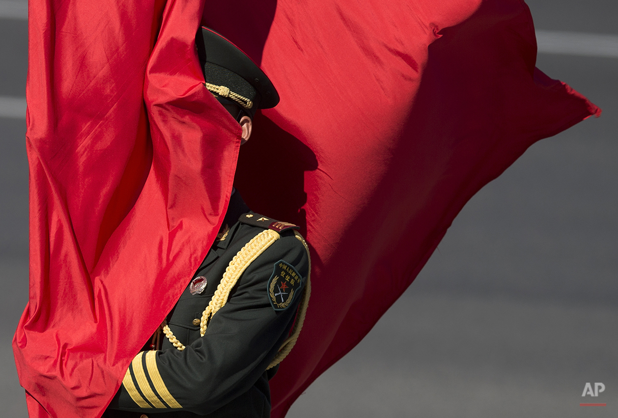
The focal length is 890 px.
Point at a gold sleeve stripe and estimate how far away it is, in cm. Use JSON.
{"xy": [159, 380], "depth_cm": 206.0}
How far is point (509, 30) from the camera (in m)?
2.555
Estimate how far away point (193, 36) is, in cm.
213.8
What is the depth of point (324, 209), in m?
2.515
